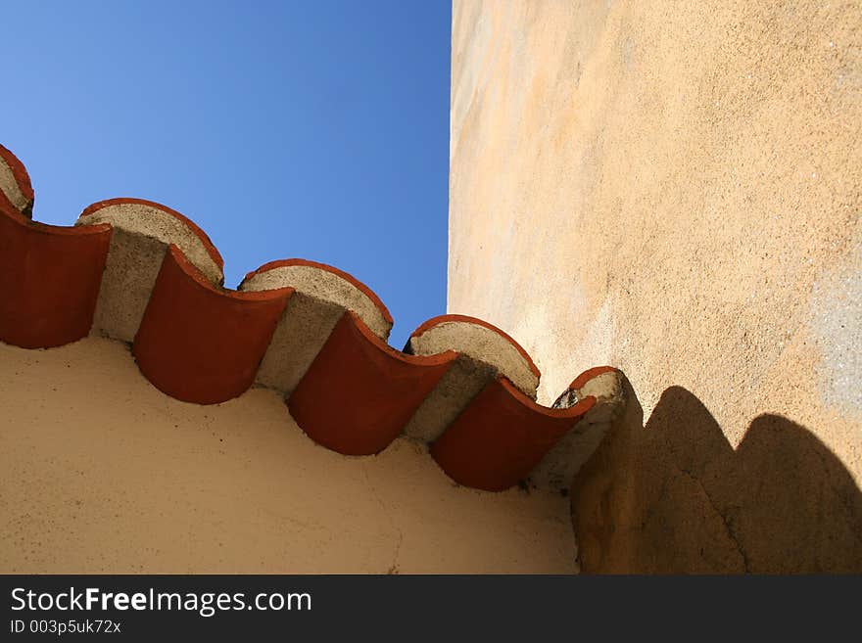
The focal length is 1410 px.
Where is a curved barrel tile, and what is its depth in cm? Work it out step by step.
Position in the image: (362, 390)
Endpoints: (296, 421), (453, 352)
Apparent size = √((453 − 296)² + (421 − 352)²) = 171 px
Actual size ≈ 20.0 cm
Depth = focal length × actual size ÷ apparent size = 1410 × 20.0 ÷ 171 = 164.9 cm
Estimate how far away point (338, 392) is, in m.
1.65
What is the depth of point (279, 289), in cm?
159.7
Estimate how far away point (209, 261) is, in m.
1.61
